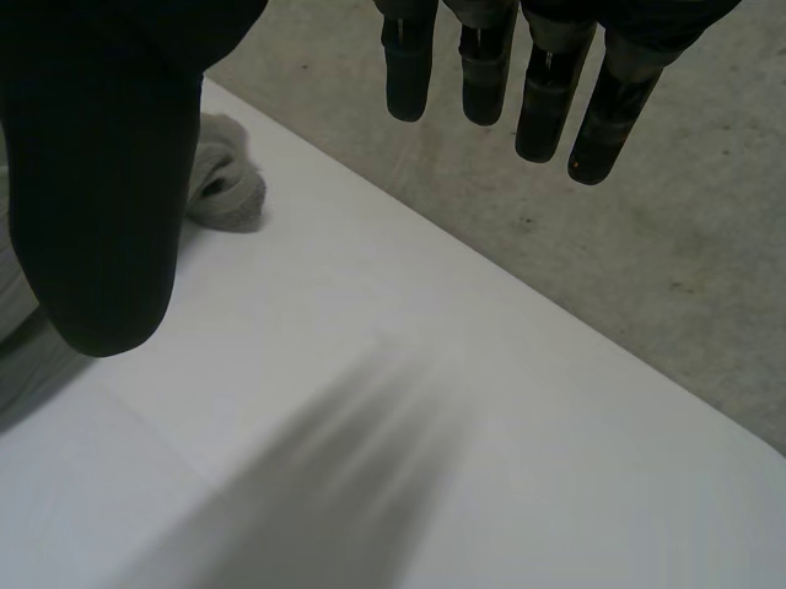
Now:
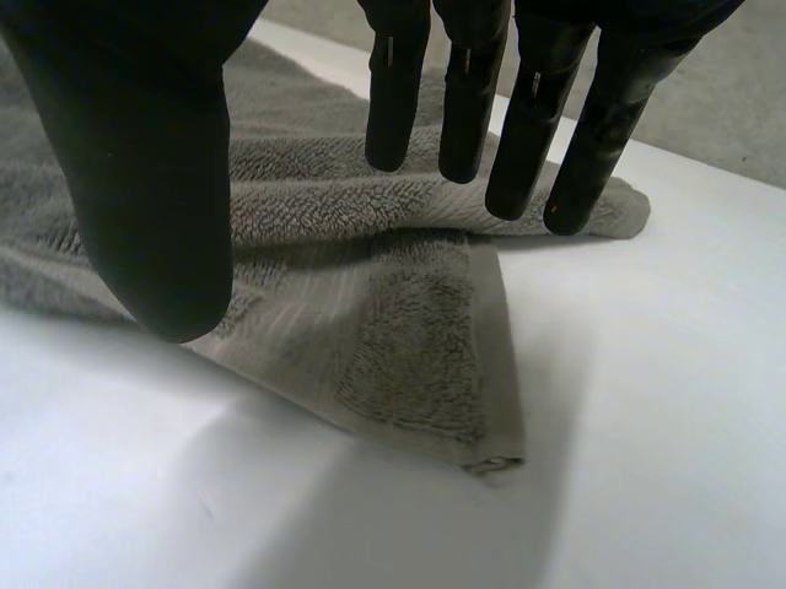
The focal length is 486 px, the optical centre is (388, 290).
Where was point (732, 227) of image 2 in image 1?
[600, 399]
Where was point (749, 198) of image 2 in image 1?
[620, 369]
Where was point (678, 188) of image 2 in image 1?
[564, 351]
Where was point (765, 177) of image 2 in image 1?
[636, 350]
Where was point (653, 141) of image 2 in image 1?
[554, 298]
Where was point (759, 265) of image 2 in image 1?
[613, 442]
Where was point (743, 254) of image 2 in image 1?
[603, 429]
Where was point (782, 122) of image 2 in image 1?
[653, 310]
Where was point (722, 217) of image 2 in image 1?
[594, 387]
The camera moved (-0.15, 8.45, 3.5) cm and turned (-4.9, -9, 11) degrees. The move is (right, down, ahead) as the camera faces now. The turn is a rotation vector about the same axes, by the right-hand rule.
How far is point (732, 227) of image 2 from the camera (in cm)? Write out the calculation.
In image 1: (600, 399)
Lens distortion: small
With the camera's turn undone = (600, 399) rotated by (4.9, 9, -11) degrees = (709, 311)
Disparity in y = 311 − 227 = 84 px
Pixels from centre = 311 − 290 = 21 px
Depth = (focal length × move down − pixels from centre × move ahead) ÷ disparity = (486 × 8.45 − 21 × 3.5) ÷ 84 = (4106.7 − 73.5) ÷ 84 = 4033.2 ÷ 84 = 48.0 cm
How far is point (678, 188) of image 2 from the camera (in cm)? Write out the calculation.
In image 1: (564, 351)
Lens distortion: small
With the camera's turn undone = (564, 351) rotated by (4.9, 9, -11) degrees = (660, 268)
Disparity in y = 268 − 188 = 80 px
Pixels from centre = 268 − 290 = -22 px
Depth = (focal length × move down − pixels from centre × move ahead) ÷ disparity = (486 × 8.45 − (-22) × 3.5) ÷ 80 = (4106.7 − (-77)) ÷ 80 = 4183.7 ÷ 80 = 52.3 cm
